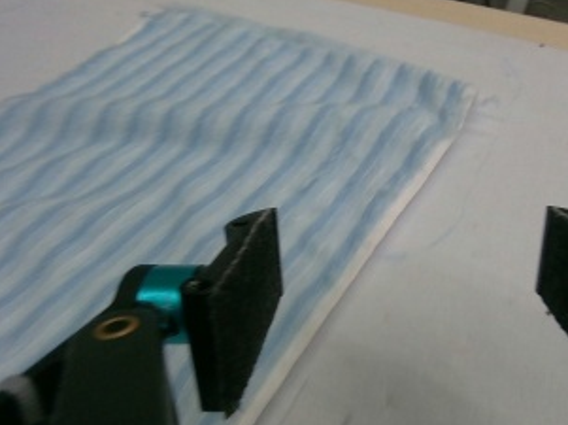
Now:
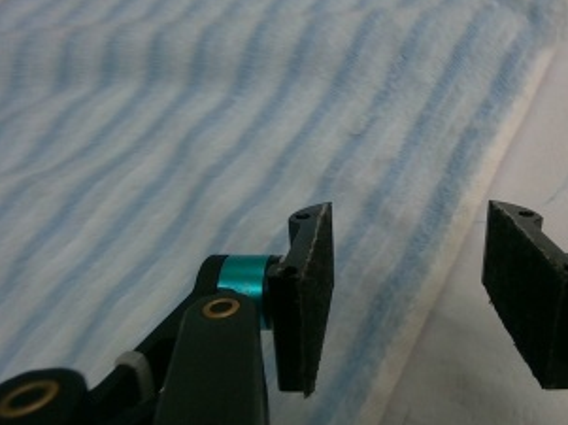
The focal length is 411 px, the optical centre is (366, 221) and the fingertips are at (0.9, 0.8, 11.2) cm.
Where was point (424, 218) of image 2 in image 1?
[339, 250]
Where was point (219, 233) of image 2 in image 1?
[194, 249]
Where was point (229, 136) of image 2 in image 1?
[211, 184]
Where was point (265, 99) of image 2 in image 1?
[241, 160]
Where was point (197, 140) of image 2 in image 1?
[188, 185]
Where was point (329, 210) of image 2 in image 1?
[271, 218]
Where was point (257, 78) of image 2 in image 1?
[238, 145]
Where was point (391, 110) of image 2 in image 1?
[330, 174]
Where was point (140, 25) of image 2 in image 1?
[160, 101]
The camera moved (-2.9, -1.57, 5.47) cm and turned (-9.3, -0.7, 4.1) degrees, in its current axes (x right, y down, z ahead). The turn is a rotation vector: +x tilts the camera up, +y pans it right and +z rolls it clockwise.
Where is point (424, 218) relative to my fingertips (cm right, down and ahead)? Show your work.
In image 1: (339, 250)
Lens distortion: small
Corrected for the turn = (339, 250) rotated by (9.3, 0.7, -4.1) degrees = (344, 185)
Disparity in x = 344 - 424 = -80 px
Pixels from centre = 344 - 366 = -22 px
Depth = (focal length * move right - pixels from centre * move ahead) / disparity = (411 * (-2.9) - (-22) * 5.47) / (-80) = (-1191.9 - (-120.34)) / (-80) = -1071.56 / (-80) = 13.4 cm
Right of the camera = (x - centre x) * depth / focal length = (424 - 366) * 13.4 / 411 = 1.9 cm
Down from the camera = (y - centre y) * depth / focal length = (218 - 221) * 13.4 / 411 = -0.1 cm
Offset = (right, down, depth) - fingertips = (1.9, -0.1, 13.4) - (0.9, 0.8, 11.2) = (1.0, -0.9, 2.2) cm
Would the fingertips close on that exact spot? no
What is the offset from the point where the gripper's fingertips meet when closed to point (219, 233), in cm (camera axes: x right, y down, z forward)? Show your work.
In image 1: (194, 249)
Lens distortion: small
Corrected for the turn = (194, 249) rotated by (9.3, 0.7, -4.1) degrees = (200, 194)
Disparity in y = 194 - 233 = -39 px
Pixels from centre = 194 - 221 = -27 px
Depth = (focal length * move down - pixels from centre * move ahead) / disparity = (411 * (-1.57) - (-27) * 5.47) / (-39) = (-645.27 - (-147.69)) / (-39) = -497.58 / (-39) = 12.8 cm
Right of the camera = (x - centre x) * depth / focal length = (219 - 366) * 12.8 / 411 = -4.6 cm
Down from the camera = (y - centre y) * depth / focal length = (233 - 221) * 12.8 / 411 = 0.4 cm
Offset = (right, down, depth) - fingertips = (-4.6, 0.4, 12.8) - (0.9, 0.8, 11.2) = (-5.5, -0.4, 1.6) cm
Would the fingertips close on that exact spot? no
